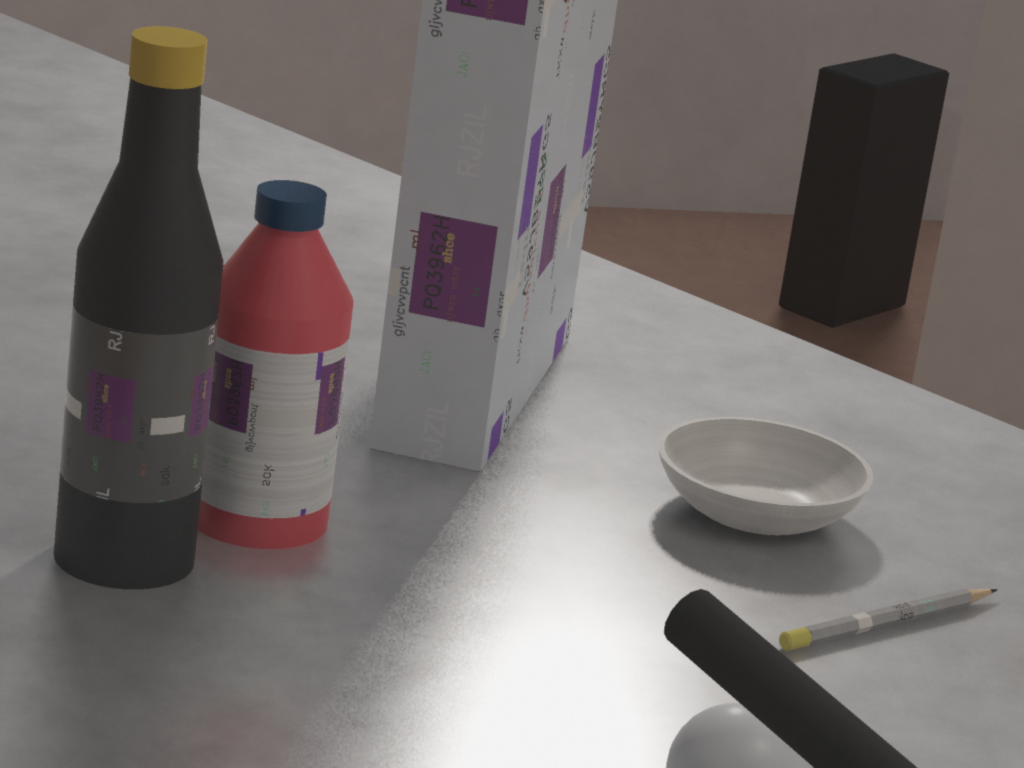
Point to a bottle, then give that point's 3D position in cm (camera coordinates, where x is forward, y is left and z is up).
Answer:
(277, 378), at (122.9, 10.0, 0.2)

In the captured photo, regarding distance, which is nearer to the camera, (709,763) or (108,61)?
(709,763)

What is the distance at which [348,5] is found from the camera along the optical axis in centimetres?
443.5

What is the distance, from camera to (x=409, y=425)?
1.367m

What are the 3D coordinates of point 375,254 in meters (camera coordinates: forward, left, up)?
(1.638, 0.078, 0.074)

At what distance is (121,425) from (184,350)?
4.1 centimetres

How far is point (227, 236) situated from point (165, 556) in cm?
45.5

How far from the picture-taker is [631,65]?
15.068 feet

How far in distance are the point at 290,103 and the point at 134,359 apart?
10.954 feet

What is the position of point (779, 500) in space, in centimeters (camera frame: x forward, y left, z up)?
(137.2, -12.7, -5.6)

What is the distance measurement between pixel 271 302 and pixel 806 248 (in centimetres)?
310.3

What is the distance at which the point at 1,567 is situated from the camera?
1210 mm

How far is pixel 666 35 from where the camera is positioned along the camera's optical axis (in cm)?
458.8

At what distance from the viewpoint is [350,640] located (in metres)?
1.189

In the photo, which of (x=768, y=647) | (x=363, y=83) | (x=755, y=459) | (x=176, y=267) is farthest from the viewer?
(x=363, y=83)

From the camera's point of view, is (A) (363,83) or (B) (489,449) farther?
(A) (363,83)

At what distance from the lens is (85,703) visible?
1.111m

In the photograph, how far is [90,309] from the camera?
116.8 centimetres
